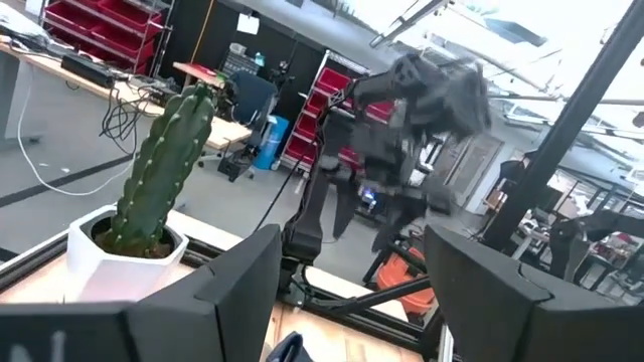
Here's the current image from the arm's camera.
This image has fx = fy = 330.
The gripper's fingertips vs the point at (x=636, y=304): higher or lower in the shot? Higher.
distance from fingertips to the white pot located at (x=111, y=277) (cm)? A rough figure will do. 41 centimeters.
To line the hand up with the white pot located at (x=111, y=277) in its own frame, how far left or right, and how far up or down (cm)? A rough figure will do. Left by 27 centimeters, down by 19 centimeters.
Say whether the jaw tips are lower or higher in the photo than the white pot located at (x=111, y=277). Higher.
